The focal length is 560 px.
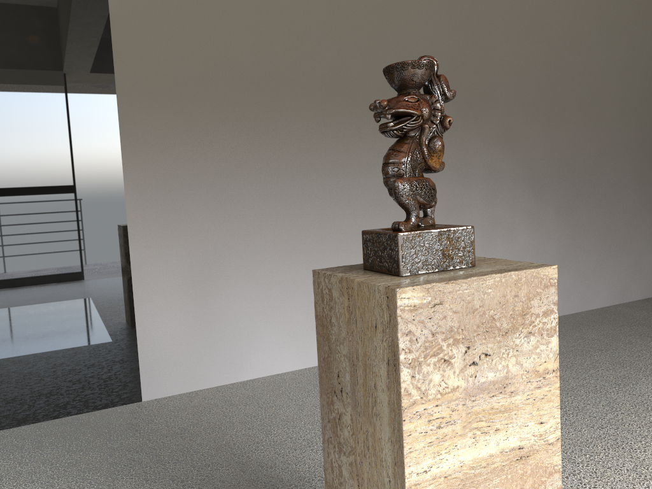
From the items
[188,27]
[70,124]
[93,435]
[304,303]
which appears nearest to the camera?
[93,435]

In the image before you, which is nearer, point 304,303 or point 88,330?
point 88,330

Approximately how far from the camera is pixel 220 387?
8.28 feet

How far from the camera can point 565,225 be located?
3.47 m

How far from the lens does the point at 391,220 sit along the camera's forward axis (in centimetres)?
291

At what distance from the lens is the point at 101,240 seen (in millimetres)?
2298

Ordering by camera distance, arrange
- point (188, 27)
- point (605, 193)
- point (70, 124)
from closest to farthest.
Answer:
point (70, 124) < point (188, 27) < point (605, 193)

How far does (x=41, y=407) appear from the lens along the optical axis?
2228 millimetres

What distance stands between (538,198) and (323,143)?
1454 mm

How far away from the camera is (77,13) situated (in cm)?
222

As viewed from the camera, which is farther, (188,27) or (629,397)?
(188,27)

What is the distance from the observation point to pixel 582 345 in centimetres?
285

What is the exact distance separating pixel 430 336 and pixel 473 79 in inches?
101

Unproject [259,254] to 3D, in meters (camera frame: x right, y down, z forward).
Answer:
(-0.31, 0.07, 2.60)

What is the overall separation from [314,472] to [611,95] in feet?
10.2

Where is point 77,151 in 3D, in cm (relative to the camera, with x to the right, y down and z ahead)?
(-98, -35, 224)

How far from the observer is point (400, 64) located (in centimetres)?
95

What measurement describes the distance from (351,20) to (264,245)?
118 centimetres

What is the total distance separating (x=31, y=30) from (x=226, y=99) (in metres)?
0.79

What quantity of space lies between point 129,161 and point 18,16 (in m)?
0.66

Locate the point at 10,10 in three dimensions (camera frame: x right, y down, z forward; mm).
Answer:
(-1183, -856, 2117)

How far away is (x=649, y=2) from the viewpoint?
3.72m
